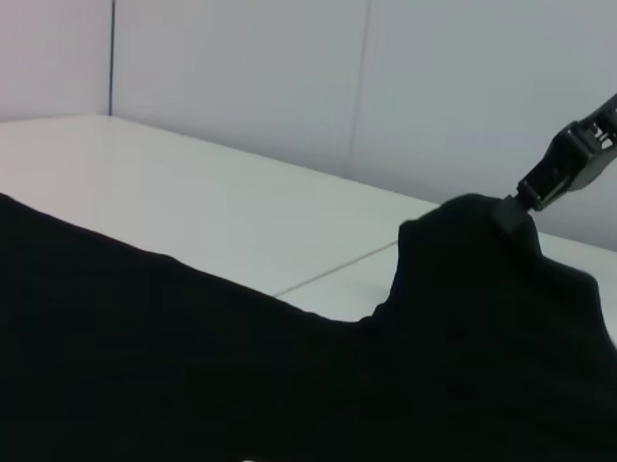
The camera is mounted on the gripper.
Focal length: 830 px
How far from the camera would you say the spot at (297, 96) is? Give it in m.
1.025 meters

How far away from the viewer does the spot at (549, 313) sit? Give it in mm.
556 millimeters

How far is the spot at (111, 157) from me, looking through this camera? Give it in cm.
96.5 centimeters

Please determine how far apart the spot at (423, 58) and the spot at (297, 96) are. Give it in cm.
17.0 centimeters

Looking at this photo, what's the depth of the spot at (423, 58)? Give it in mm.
938 millimeters

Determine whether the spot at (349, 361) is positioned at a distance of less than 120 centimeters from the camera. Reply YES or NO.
YES

